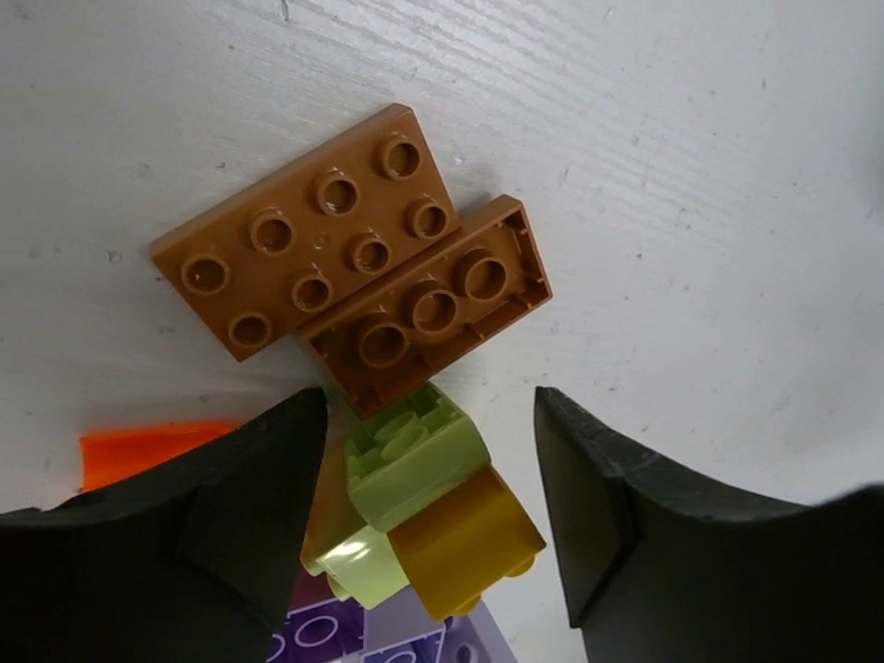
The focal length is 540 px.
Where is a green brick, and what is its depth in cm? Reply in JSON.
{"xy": [419, 449], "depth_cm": 12.5}
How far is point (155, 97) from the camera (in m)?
0.104
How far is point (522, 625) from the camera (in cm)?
25.8
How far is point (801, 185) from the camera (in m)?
0.196
